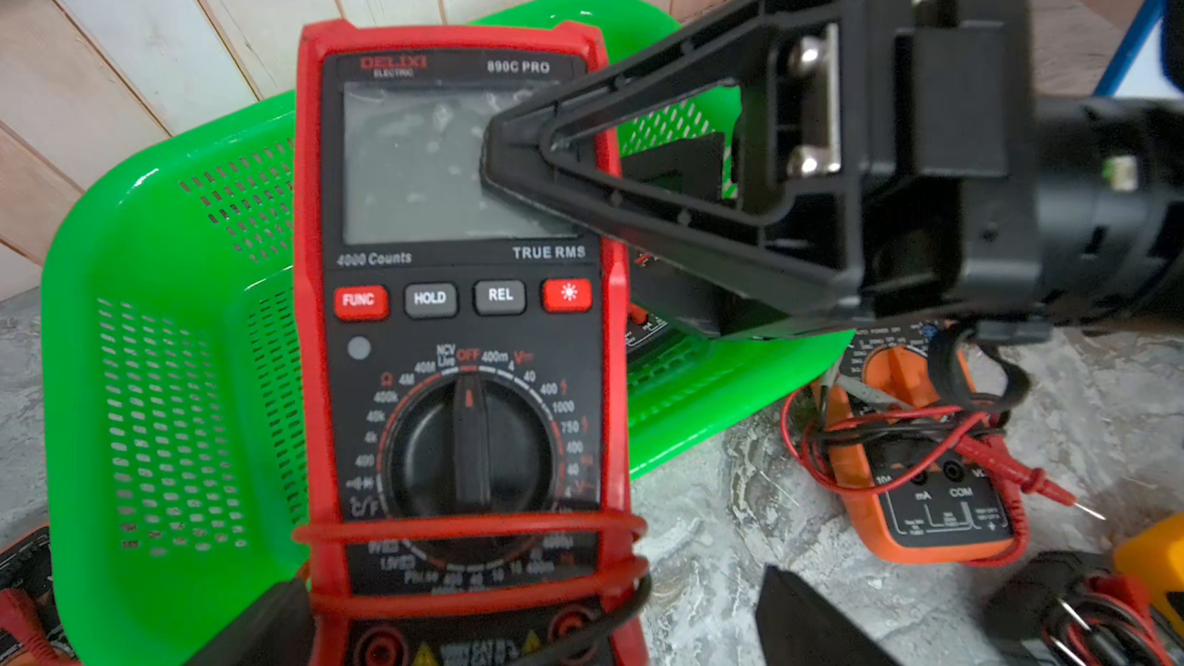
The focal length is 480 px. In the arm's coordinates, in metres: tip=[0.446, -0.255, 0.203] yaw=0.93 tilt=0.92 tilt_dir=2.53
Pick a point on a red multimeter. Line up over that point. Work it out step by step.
Red multimeter: pixel (468, 534)
Spot straight below the gripper: (536, 593)
Gap right in the image ≈ -0.014 m
Gap up in the image ≈ 0.010 m
Image right, in the arm's axes = (cos(yaw), sin(yaw)) = (cos(0.93), sin(0.93)) = (0.598, 0.802)
Image up, in the arm's axes = (-sin(yaw), cos(yaw)) = (-0.802, 0.598)
Move = gap right * image right + gap up * image up = -0.014 * (0.598, 0.802) + 0.010 * (-0.802, 0.598) = (-0.016, -0.005) m
Goal = tip + move = (0.446, -0.255) + (-0.016, -0.005) = (0.430, -0.260) m
Distance to move = sqrt((-0.016)^2 + (-0.005)^2) = 0.017 m
Lined up before the move (within 0.02 m)? 0.017 < 0.02, so yes
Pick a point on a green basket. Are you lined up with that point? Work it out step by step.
Green basket: pixel (175, 433)
Spot straight below the gripper: (536, 593)
Gap right in the image ≈ -0.200 m
Gap up in the image ≈ 0.067 m
Image right, in the arm's axes = (cos(yaw), sin(yaw)) = (cos(0.93), sin(0.93)) = (0.598, 0.802)
Image up, in the arm's axes = (-sin(yaw), cos(yaw)) = (-0.802, 0.598)
Move = gap right * image right + gap up * image up = -0.200 * (0.598, 0.802) + 0.067 * (-0.802, 0.598) = (-0.173, -0.120) m
Goal = tip + move = (0.446, -0.255) + (-0.173, -0.120) = (0.273, -0.375) m
Distance to move = sqrt((-0.173)^2 + (-0.120)^2) = 0.211 m
Lined up (within 0.02 m)? 0.211 >= 0.02, so no
